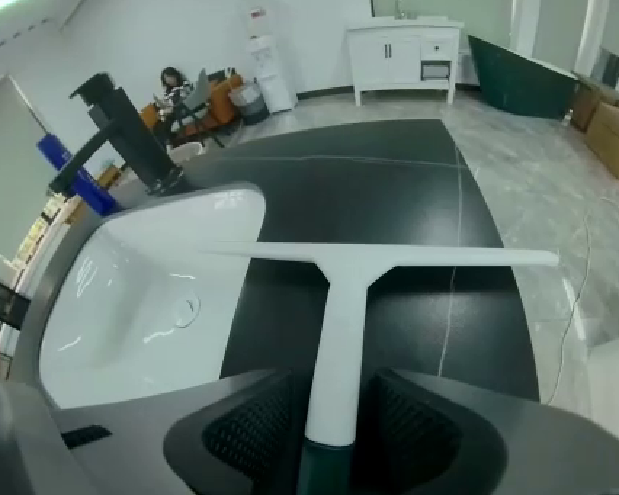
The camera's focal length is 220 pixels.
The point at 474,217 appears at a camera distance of 0.142 metres.
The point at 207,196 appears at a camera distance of 0.252 metres.
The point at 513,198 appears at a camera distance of 0.940 metres.
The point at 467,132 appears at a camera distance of 1.362 metres.
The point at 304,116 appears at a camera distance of 2.099 metres.
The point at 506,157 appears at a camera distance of 1.126 metres.
